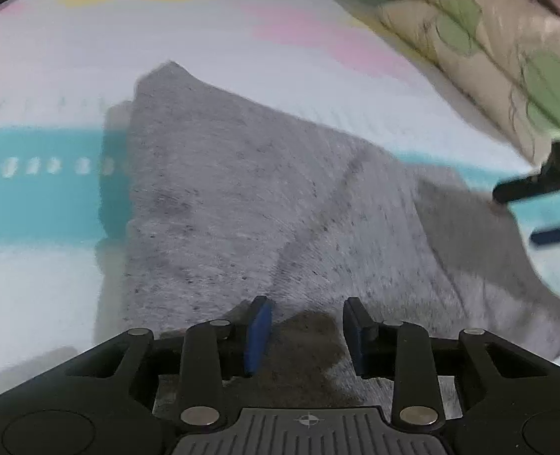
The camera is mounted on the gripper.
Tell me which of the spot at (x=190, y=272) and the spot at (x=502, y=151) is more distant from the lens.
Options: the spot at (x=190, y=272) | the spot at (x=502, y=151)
the spot at (x=502, y=151)
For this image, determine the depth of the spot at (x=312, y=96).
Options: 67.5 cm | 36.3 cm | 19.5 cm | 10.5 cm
36.3 cm
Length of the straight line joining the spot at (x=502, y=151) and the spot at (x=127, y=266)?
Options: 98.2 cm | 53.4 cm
53.4 cm
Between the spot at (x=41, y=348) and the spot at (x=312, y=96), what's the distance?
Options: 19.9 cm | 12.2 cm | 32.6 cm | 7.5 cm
32.6 cm
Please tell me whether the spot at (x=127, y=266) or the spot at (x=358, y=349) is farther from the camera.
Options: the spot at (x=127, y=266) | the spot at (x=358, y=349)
the spot at (x=127, y=266)
